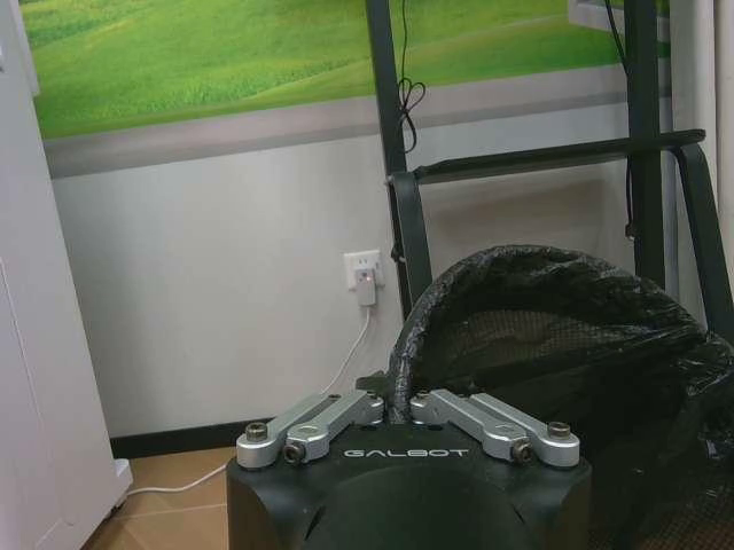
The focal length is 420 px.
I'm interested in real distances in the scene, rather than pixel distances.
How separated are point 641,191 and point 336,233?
1.909 ft

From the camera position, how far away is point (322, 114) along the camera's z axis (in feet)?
2.689

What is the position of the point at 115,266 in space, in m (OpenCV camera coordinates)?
(-0.492, -0.011, 0.853)

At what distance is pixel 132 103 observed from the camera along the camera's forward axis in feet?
2.652

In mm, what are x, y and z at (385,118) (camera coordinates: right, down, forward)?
(52, -264, 719)

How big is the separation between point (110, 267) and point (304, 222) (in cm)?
40.8

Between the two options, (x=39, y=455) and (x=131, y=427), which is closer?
(x=39, y=455)

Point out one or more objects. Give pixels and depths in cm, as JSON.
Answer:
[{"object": "wall socket", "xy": [354, 261], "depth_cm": 85.5}]

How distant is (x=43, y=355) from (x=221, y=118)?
51.1 cm

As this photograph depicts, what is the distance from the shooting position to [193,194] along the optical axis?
836mm

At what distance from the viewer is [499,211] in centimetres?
85.5

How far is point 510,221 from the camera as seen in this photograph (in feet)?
2.815

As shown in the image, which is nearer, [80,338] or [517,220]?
[80,338]

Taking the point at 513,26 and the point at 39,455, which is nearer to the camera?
the point at 39,455

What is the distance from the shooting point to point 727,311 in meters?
0.652

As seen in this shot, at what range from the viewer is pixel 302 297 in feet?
2.856

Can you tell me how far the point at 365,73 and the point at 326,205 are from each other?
266 millimetres

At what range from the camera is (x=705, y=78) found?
0.724 meters
